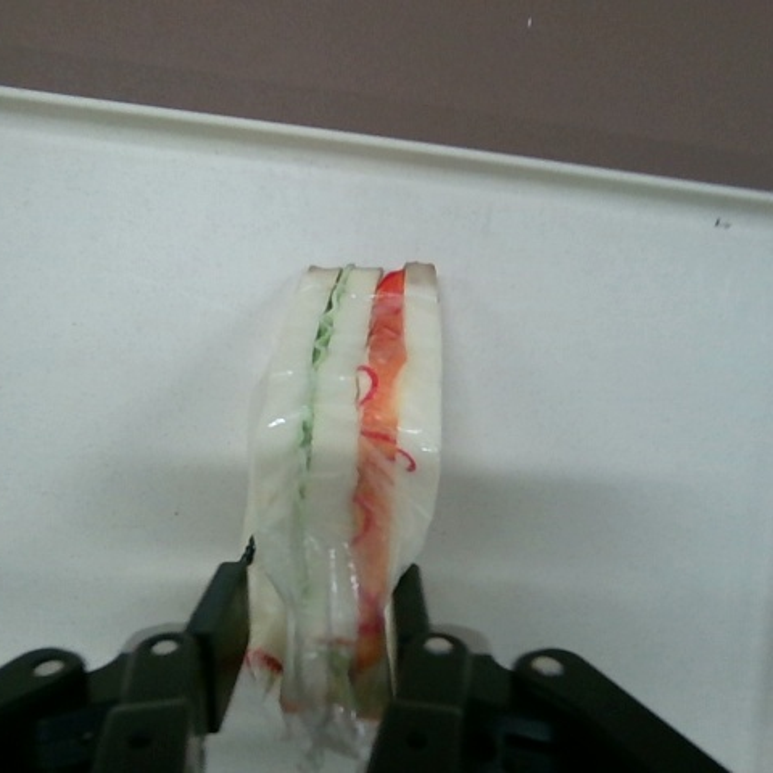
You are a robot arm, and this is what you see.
Which is closer to the manipulator's fingertips, the tray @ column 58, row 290 or the wrapped sandwich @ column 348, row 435? Answer: the wrapped sandwich
